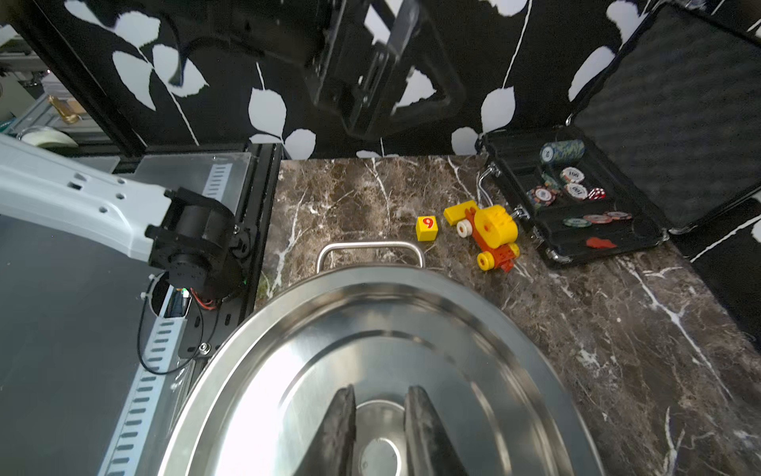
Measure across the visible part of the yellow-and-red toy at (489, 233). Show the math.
Real size ≈ 13.0 cm
Endpoints: (467, 202), (512, 266)
Size in the image = √((512 − 467)² + (266 − 202)²) = 78 px
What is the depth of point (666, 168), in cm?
43.4
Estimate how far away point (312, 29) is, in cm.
14.8
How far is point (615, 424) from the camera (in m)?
0.320
